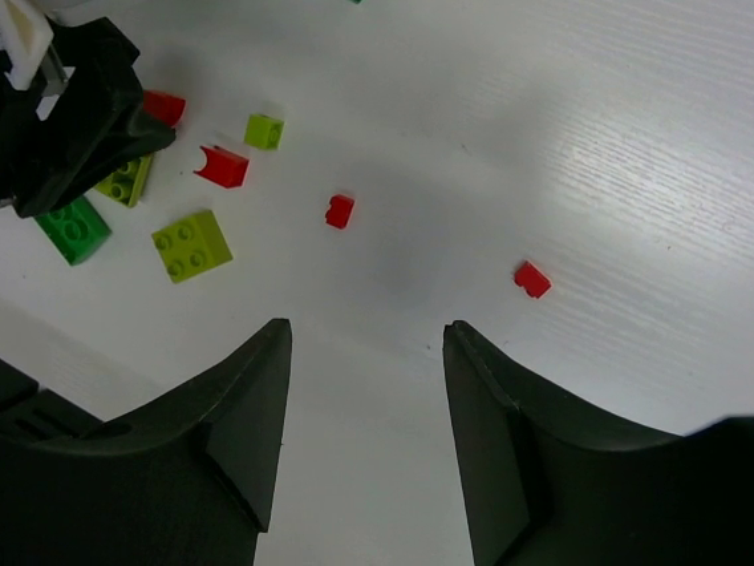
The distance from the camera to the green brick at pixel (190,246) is 28.8 centimetres.
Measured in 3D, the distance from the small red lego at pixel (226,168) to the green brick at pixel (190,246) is 4.8 centimetres.
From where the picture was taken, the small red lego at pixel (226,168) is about 27.9 centimetres away.
